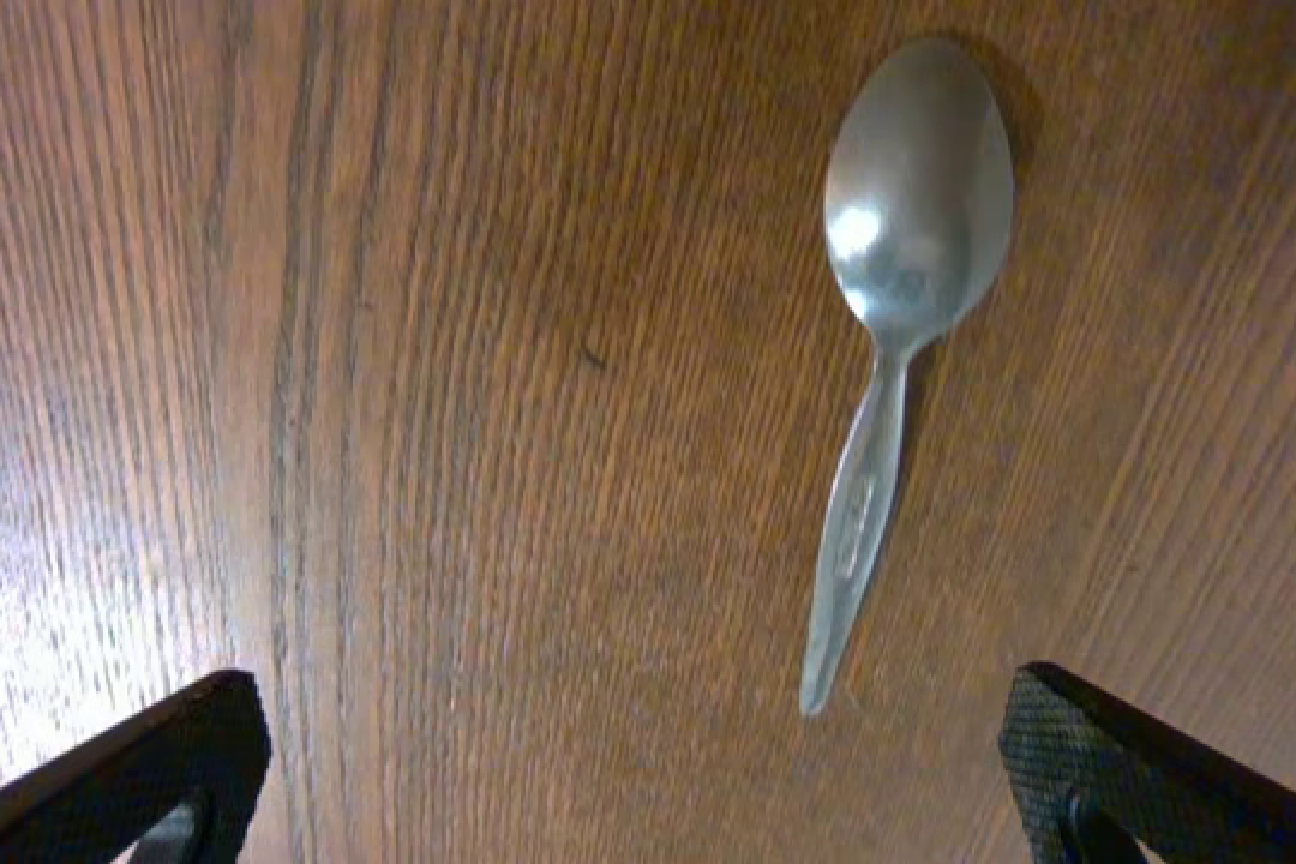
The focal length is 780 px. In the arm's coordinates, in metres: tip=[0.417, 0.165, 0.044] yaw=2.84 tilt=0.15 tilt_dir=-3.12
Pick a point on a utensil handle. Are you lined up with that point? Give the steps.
Utensil handle: pixel (860, 507)
Where the gripper would land: (594, 498)
Gap right in the picture ≈ 0.051 m
Gap up in the picture ≈ -0.003 m
Picture right, in the arm's axes = (cos(yaw), sin(yaw)) = (cos(2.84), sin(2.84)) = (-0.955, 0.297)
Picture up, in the arm's axes = (-sin(yaw), cos(yaw)) = (-0.297, -0.955)
Move = gap right × picture right + gap up × picture up = 0.051 × (-0.955, 0.297) + (-0.003) × (-0.297, -0.955) = (-0.048, 0.018) m
Goal = tip + move = (0.417, 0.165) + (-0.048, 0.018) = (0.369, 0.183) m
Distance to move = √((-0.048)² + 0.018²) = 0.051 m
Lined up (within 0.02 m)? 0.051 ≥ 0.02, so no
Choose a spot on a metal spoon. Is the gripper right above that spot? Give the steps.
Metal spoon: pixel (918, 178)
Where the gripper would land: (594, 498)
Gap right in the picture ≈ 0.050 m
Gap up in the picture ≈ 0.058 m
Picture right, in the arm's axes = (cos(yaw), sin(yaw)) = (cos(2.84), sin(2.84)) = (-0.955, 0.297)
Picture up, in the arm's axes = (-sin(yaw), cos(yaw)) = (-0.297, -0.955)
Move = gap right × picture right + gap up × picture up = 0.050 × (-0.955, 0.297) + 0.058 × (-0.297, -0.955) = (-0.065, -0.041) m
Goal = tip + move = (0.417, 0.165) + (-0.065, -0.041) = (0.352, 0.124) m
Distance to move = √((-0.065)² + (-0.041)²) = 0.077 m
Lined up (within 0.02 m)? 0.077 ≥ 0.02, so no
